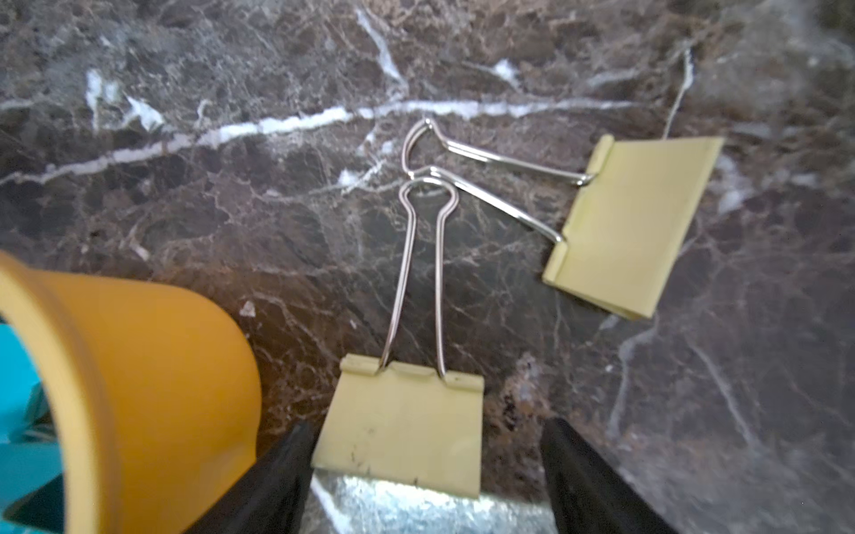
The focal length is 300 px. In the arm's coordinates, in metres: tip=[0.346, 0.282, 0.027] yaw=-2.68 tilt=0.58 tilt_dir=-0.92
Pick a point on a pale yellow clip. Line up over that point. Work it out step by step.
Pale yellow clip: at (402, 416)
Going straight down, the gripper lands at: (426, 438)
Gap right in the image ≈ -0.007 m
Gap up in the image ≈ 0.006 m
Image right, in the arm's axes = (cos(yaw), sin(yaw)) = (cos(-2.68), sin(-2.68)) = (-0.895, -0.445)
Image up, in the arm's axes = (-sin(yaw), cos(yaw)) = (0.445, -0.895)
Move = gap right × image right + gap up × image up = -0.007 × (-0.895, -0.445) + 0.006 × (0.445, -0.895) = (0.009, -0.002) m
Target = tip + move = (0.346, 0.282) + (0.009, -0.002) = (0.355, 0.280) m
Distance to move = √(0.009² + (-0.002)²) = 0.009 m
Lined up before the move (within 0.02 m)? 0.009 < 0.02, so yes
